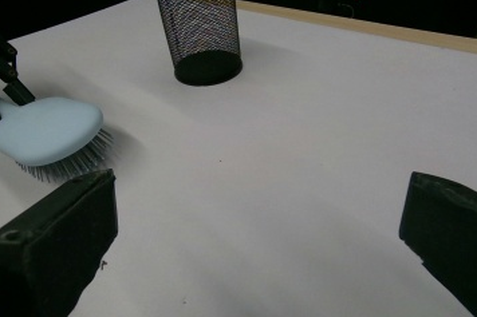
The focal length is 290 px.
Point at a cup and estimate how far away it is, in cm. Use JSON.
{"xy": [202, 36], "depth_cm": 29.5}
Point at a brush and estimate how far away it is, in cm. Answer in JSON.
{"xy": [46, 133], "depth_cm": 23.0}
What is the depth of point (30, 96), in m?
0.289
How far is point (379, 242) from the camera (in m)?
0.168
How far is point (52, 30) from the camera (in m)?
0.559
